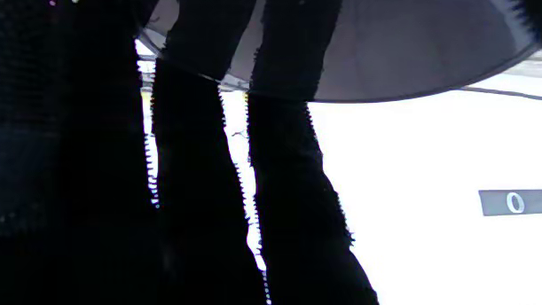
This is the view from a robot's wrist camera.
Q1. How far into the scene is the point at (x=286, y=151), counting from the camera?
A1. 12.8 cm, roughly.

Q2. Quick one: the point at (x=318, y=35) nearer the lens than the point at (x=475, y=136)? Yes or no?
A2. yes

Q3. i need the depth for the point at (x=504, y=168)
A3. About 74.8 cm from the camera.

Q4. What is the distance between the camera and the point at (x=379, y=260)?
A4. Depth: 61.6 cm.

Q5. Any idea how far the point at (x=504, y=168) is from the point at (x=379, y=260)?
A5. About 27.0 cm, straight-line.

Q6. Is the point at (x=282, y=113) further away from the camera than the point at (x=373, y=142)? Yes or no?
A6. no

